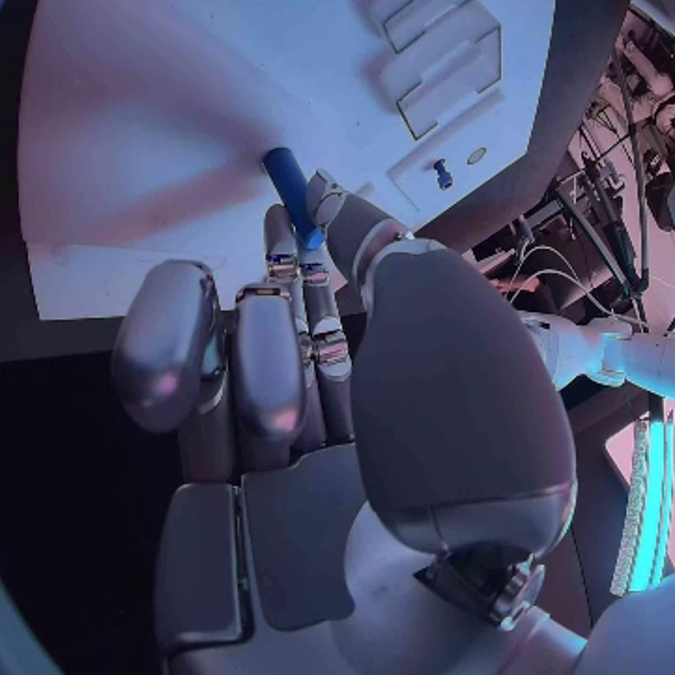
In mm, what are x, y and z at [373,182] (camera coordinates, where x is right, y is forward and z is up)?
(29, 195, 105)

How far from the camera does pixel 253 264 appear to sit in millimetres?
238

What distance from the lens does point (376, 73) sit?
10.5 cm

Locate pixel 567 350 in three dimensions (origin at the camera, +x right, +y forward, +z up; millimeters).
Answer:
(364, 298, -30)

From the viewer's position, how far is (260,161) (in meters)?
0.13

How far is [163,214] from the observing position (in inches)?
5.22

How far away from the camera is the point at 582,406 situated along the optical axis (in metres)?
2.22

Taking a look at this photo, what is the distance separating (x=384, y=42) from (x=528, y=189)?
48.7 centimetres

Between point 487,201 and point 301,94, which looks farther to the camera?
point 487,201

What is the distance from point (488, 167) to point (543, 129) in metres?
0.09

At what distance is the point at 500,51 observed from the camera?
0.266 feet

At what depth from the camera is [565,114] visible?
0.591 ft

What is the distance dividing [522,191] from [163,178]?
565 mm

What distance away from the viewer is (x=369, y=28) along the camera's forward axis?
0.08m

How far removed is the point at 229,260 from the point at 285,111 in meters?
0.13

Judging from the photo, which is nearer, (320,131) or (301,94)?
(301,94)

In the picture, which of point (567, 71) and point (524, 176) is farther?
point (524, 176)

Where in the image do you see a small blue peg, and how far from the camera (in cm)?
[288, 195], 12.4 cm
